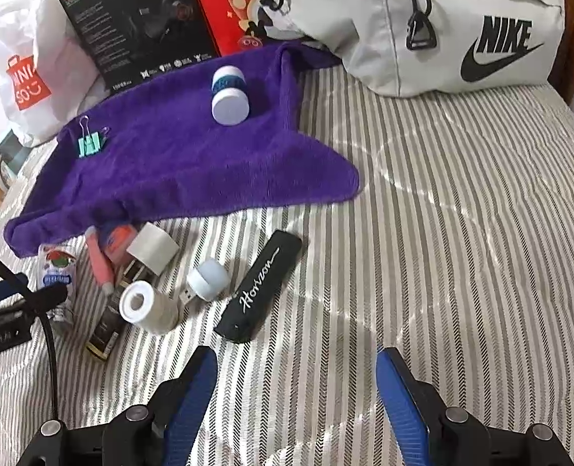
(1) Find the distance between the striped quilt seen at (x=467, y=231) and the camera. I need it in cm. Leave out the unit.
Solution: 19.3
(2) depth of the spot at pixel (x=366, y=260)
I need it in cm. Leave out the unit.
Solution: 19.6
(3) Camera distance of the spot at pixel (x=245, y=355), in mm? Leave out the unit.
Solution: 177
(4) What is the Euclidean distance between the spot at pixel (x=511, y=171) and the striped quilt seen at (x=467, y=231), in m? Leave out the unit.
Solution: 0.087
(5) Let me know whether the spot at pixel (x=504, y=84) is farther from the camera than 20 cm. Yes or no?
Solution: yes
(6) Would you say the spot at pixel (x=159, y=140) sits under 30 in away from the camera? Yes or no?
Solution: yes
